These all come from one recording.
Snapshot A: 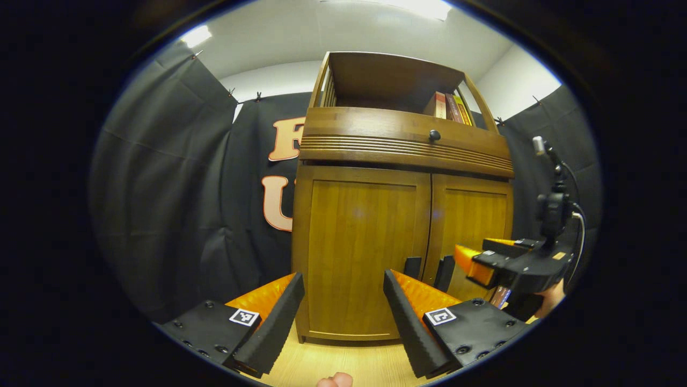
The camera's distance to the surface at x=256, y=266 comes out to 89.2 centimeters.
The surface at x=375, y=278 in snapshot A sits 31.4 centimeters from the camera.
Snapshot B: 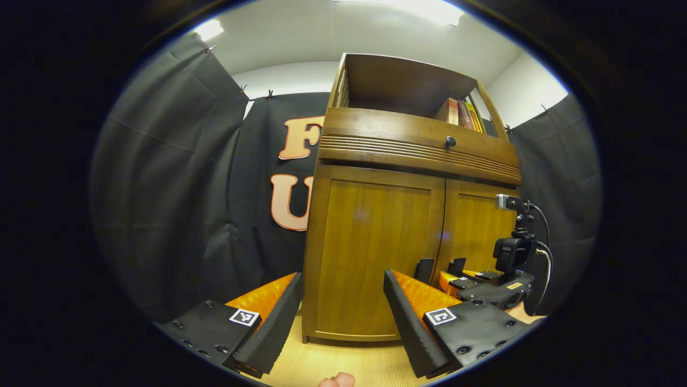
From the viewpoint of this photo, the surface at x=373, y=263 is 31.7 centimeters away.
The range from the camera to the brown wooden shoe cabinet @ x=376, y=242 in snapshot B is 32.1 centimeters.
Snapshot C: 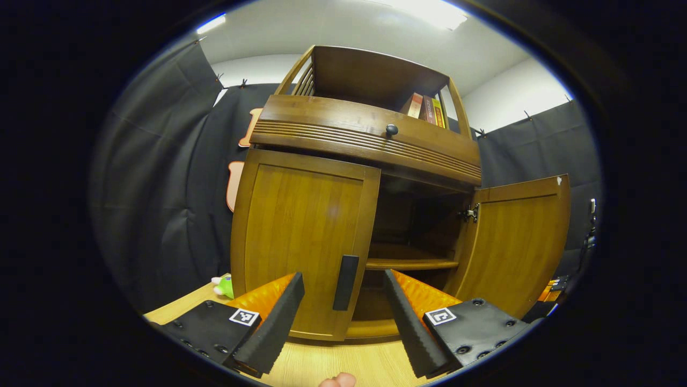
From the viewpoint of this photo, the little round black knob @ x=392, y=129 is 31.2 centimeters away.
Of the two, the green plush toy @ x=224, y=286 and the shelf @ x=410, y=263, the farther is the green plush toy.
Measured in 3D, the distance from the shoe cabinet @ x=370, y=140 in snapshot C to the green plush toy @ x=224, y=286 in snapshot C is 73.8 centimeters.
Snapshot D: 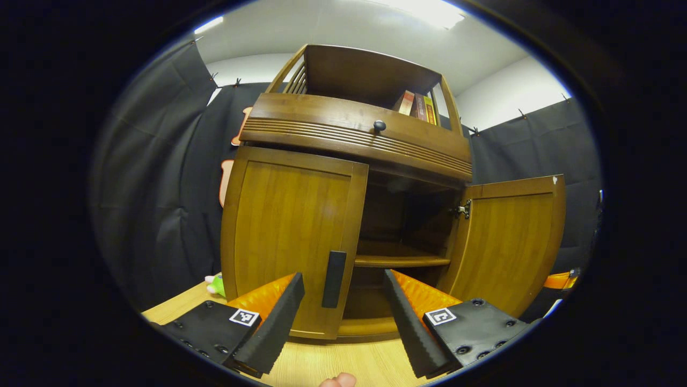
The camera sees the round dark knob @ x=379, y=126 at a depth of 31.2 centimeters.
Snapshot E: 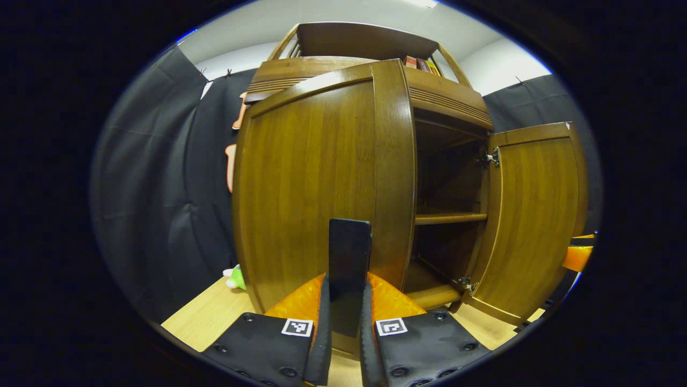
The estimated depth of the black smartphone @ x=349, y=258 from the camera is 11.3 centimeters.
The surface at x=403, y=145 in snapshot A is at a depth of 32.3 centimeters.
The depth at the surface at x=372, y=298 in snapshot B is 30.9 centimeters.
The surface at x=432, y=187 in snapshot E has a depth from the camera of 57.3 centimeters.
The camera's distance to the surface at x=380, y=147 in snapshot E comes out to 14.8 centimeters.
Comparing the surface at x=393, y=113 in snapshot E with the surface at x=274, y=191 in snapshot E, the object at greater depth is the surface at x=274, y=191 in snapshot E.
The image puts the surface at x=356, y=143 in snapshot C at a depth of 31.9 centimeters.
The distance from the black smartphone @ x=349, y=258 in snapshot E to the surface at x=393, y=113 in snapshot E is 14.5 centimeters.
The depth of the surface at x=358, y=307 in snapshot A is 31.0 centimeters.
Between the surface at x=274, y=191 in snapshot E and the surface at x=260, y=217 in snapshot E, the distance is 5.4 centimeters.
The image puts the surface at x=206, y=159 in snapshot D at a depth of 75.0 centimeters.
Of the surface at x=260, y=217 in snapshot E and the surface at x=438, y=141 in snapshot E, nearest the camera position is the surface at x=260, y=217 in snapshot E.
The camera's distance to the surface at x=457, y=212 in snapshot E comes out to 36.0 centimeters.
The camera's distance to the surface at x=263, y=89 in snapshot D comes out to 84.5 centimeters.
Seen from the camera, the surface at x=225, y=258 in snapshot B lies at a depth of 71.9 centimeters.
